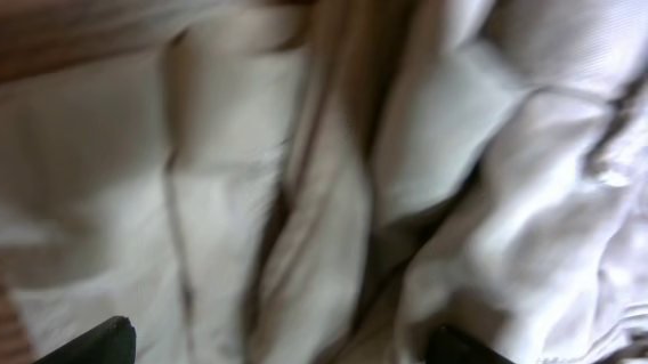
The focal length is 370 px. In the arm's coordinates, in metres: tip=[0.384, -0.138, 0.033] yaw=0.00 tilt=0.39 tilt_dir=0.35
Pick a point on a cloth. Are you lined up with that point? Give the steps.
Cloth: pixel (177, 203)
Where the gripper would land: (244, 275)
Offset right in the picture ≈ -0.020 m
Offset up in the picture ≈ 0.026 m
Picture right, in the arm's axes = (cos(yaw), sin(yaw)) = (cos(0.00), sin(0.00)) = (1.000, 0.000)
Picture up, in the arm's axes = (-sin(yaw), cos(yaw)) = (0.000, 1.000)
Move = offset right × picture right + offset up × picture up = -0.020 × (1.000, 0.000) + 0.026 × (0.000, 1.000) = (-0.020, 0.026) m
Goal = tip + move = (0.384, -0.138) + (-0.020, 0.026) = (0.364, -0.112) m
Distance to move = √((-0.020)² + 0.026²) = 0.033 m
Lined up (within 0.02 m)? 0.033 ≥ 0.02, so no
